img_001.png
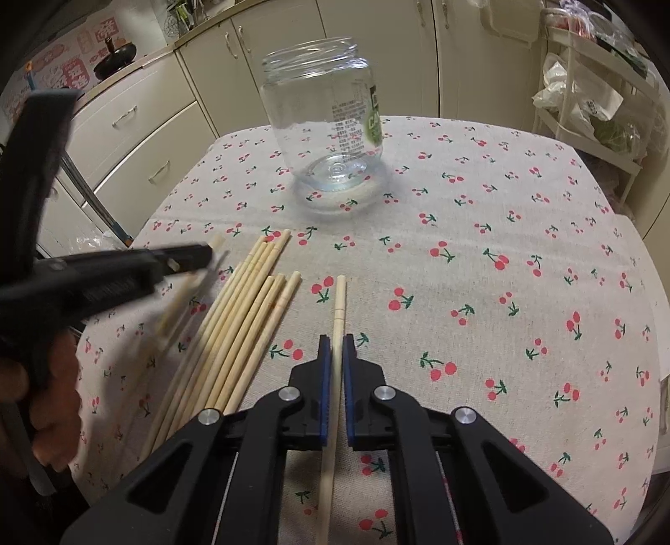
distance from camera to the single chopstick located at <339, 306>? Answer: 14.2 cm.
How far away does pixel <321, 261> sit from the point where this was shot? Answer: 16.5 cm.
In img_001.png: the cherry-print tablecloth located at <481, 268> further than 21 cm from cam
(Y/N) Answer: N.
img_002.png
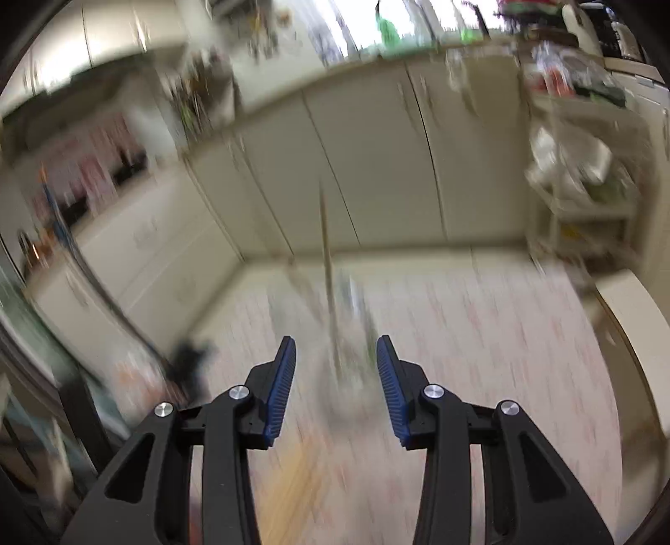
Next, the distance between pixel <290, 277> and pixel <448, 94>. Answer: 104.2 cm.
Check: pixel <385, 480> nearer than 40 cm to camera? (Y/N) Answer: Y.
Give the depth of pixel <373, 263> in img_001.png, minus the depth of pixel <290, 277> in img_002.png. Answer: -109.9 cm.
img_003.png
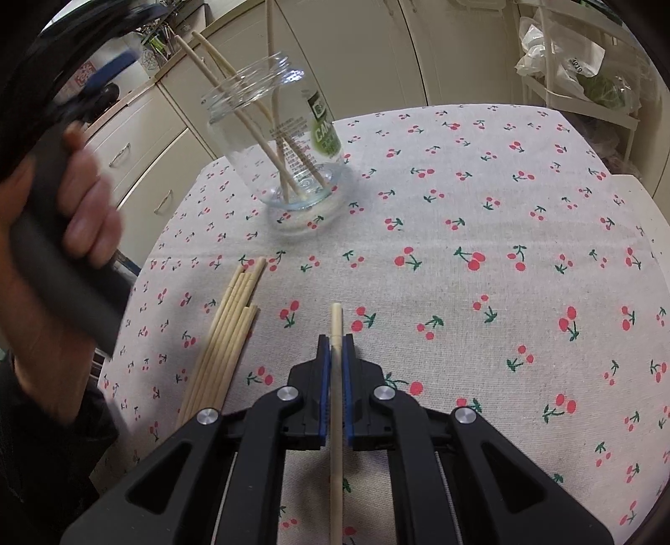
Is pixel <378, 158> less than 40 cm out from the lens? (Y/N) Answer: Y.
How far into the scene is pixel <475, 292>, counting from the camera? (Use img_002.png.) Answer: 27.9 cm.
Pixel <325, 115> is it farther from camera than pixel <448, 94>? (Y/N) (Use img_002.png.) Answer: Y.
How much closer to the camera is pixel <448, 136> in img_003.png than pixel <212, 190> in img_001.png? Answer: 5.8 cm.
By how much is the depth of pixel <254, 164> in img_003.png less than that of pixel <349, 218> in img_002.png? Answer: 89.9 cm.
